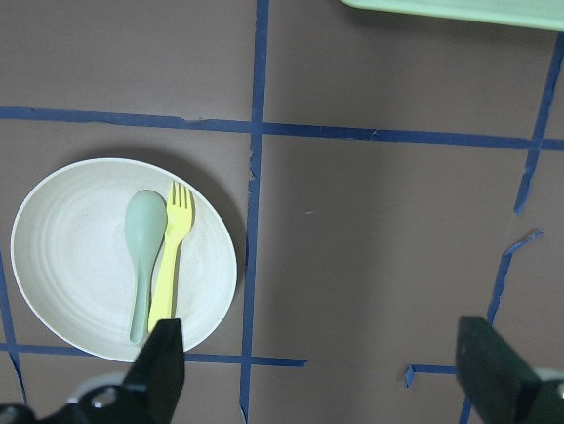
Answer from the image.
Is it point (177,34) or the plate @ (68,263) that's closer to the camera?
Pretty sure it's point (177,34).
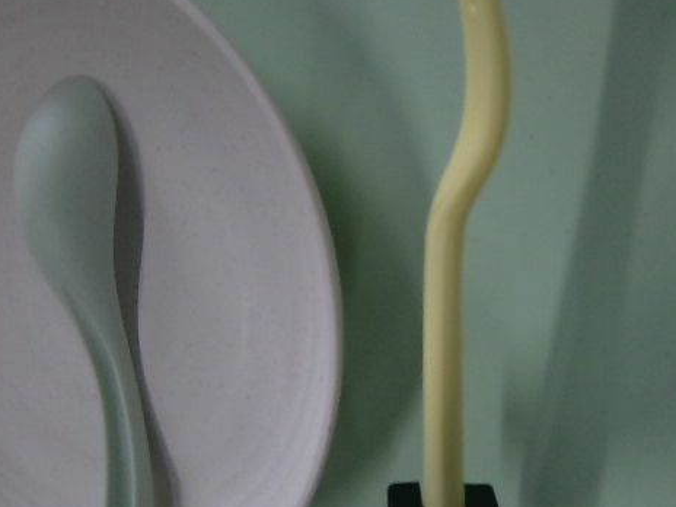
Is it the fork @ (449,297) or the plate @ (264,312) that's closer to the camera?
Pretty sure it's the fork.
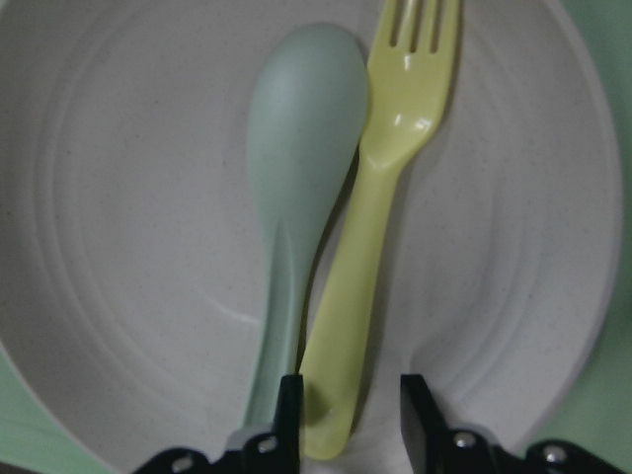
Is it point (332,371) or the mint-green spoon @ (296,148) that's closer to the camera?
Pretty sure it's the mint-green spoon @ (296,148).
